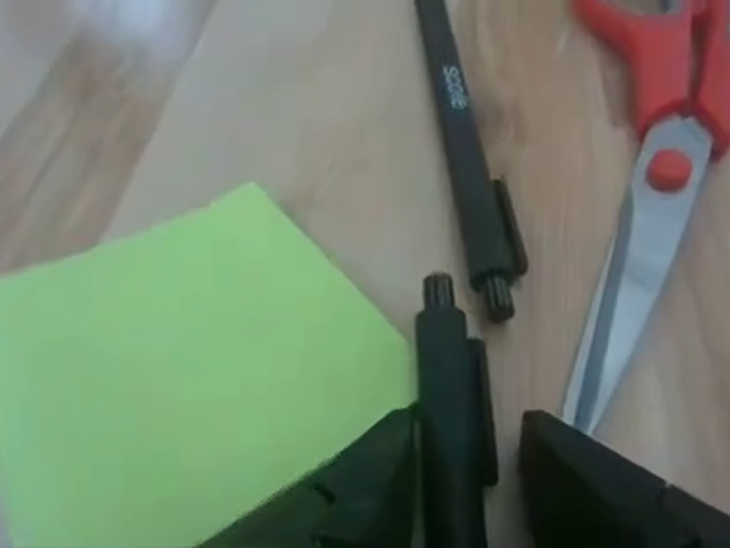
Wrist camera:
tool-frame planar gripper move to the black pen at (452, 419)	Left: 4 mm, up: 3 mm.
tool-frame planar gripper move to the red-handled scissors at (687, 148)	Right: 58 mm, up: 47 mm.
